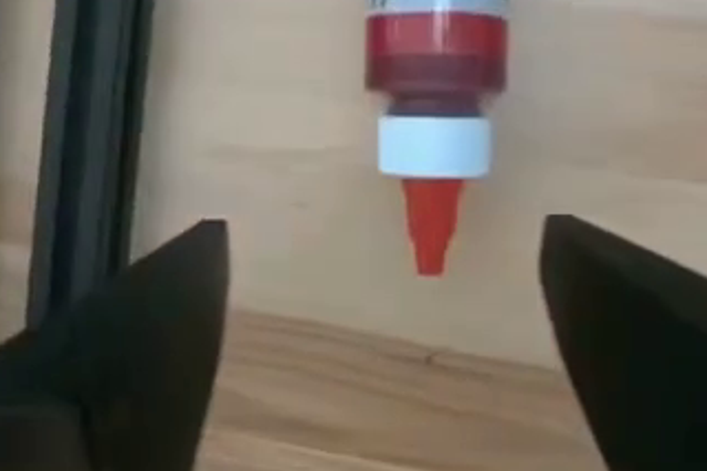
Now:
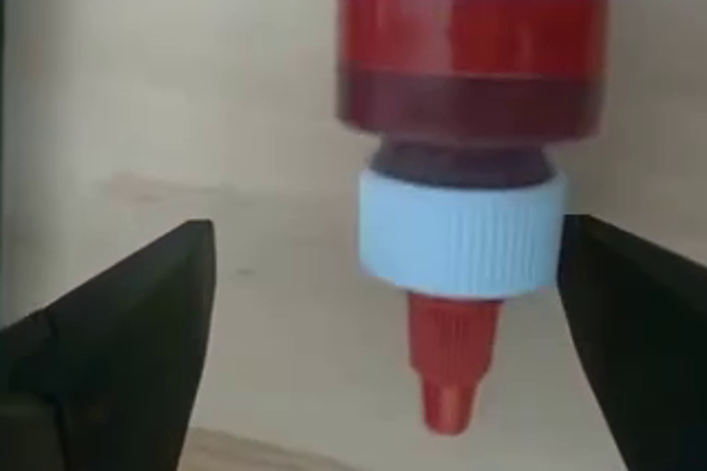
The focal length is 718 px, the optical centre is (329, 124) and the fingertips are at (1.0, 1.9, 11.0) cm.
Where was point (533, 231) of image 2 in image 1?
[475, 139]
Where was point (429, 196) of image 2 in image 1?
[418, 121]
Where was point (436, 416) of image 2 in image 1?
[423, 264]
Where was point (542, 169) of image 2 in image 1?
[477, 110]
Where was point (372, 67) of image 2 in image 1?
[386, 53]
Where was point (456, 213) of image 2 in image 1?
[432, 129]
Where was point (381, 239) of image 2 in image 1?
[391, 149]
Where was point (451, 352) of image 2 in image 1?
[432, 216]
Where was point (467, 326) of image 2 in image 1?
[440, 196]
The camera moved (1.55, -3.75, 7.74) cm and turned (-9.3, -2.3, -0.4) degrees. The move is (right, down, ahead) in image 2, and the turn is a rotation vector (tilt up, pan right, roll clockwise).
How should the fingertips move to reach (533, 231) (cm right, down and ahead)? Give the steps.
In image 1: (475, 139)
Lens distortion: small
With the camera's turn undone = (475, 139) rotated by (9.3, 2.3, 0.4) degrees = (507, 23)
Parallax in y = 23 - 231 = -208 px
Pixels from centre = 23 - 124 = -101 px
Depth = (focal length · move down - pixels from centre · move ahead) / parallax = (718 · (-3.75) - (-101) · 7.74) / (-208) = (-2692.5 - (-781.74)) / (-208) = -1910.76 / (-208) = 9.2 cm
Right of the camera = (x - centre x) · depth / focal length = (533 - 329) · 9.2 / 718 = 2.6 cm
Down from the camera = (y - centre y) · depth / focal length = (231 - 124) · 9.2 / 718 = 1.4 cm
From the fingertips = (right, down, depth) - fingertips = (2.6, 1.4, 9.2) - (1.0, 1.9, 11.0) = (1.6, -0.5, -1.8) cm
Between the fingers? maybe
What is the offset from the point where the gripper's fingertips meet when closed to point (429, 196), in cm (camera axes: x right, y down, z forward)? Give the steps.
In image 1: (418, 121)
Lens distortion: small
With the camera's turn undone = (418, 121) rotated by (9.3, 2.3, 0.4) degrees = (449, 4)
Parallax in y = 4 - 196 = -192 px
Pixels from centre = 4 - 124 = -120 px
Depth = (focal length · move down - pixels from centre · move ahead) / parallax = (718 · (-3.75) - (-120) · 7.74) / (-192) = (-2692.5 - (-928.8)) / (-192) = -1763.7 / (-192) = 9.2 cm
Right of the camera = (x - centre x) · depth / focal length = (429 - 329) · 9.2 / 718 = 1.3 cm
Down from the camera = (y - centre y) · depth / focal length = (196 - 124) · 9.2 / 718 = 0.9 cm
From the fingertips = (right, down, depth) - fingertips = (1.3, 0.9, 9.2) - (1.0, 1.9, 11.0) = (0.3, -1.0, -1.8) cm
Between the fingers? maybe
